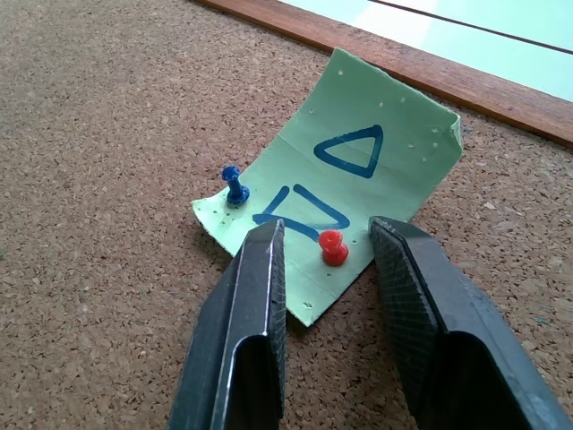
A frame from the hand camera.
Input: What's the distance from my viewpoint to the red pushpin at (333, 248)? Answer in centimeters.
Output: Relative to the camera, the red pushpin at (333, 248) sits at a depth of 9.9 cm.
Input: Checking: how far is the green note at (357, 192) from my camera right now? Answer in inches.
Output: From the lens, the green note at (357, 192) is about 4.3 in away.
